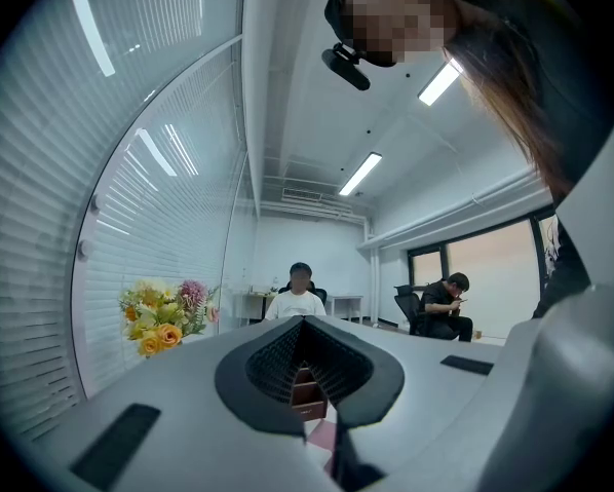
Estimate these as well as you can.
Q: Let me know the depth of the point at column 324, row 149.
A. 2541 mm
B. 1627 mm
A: A
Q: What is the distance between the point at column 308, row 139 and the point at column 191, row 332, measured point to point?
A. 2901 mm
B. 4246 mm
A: A
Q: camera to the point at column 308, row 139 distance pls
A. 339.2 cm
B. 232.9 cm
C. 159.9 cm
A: B
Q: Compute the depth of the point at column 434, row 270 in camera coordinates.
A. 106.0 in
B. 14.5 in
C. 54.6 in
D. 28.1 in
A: A
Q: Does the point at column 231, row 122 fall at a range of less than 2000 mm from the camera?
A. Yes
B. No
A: A
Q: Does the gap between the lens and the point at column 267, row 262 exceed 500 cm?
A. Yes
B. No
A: B
